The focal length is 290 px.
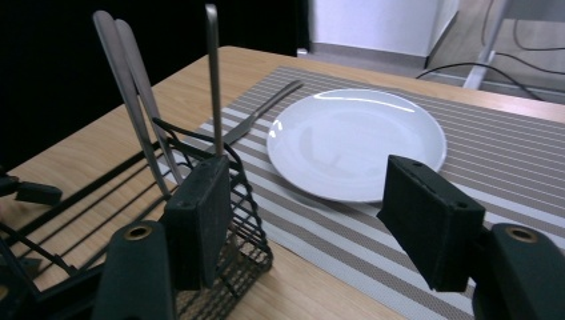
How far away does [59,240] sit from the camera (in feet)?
1.01

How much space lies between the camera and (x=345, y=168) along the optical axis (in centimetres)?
32.1

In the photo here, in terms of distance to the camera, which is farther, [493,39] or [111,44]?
[493,39]

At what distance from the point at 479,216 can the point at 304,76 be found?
17.75 inches

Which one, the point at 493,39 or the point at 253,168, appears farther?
the point at 493,39

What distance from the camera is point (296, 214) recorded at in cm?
29.1

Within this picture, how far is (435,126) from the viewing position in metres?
0.33

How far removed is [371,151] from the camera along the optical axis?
33.5 cm

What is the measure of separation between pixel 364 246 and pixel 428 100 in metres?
0.25

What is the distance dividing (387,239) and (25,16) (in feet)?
3.98

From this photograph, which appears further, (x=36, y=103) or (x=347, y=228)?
(x=36, y=103)

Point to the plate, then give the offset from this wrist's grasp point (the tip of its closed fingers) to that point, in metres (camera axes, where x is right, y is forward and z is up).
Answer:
(356, 140), offset (0.081, 0.238, 0.029)

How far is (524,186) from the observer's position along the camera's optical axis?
0.28 metres

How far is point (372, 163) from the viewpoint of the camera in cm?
32.1

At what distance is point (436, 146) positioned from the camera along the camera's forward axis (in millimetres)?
312

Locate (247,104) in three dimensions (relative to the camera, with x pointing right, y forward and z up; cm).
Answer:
(-5.4, 45.3, 8.6)

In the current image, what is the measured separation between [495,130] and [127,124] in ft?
1.68

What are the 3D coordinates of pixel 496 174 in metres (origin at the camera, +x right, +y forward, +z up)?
(0.219, 0.294, -0.015)
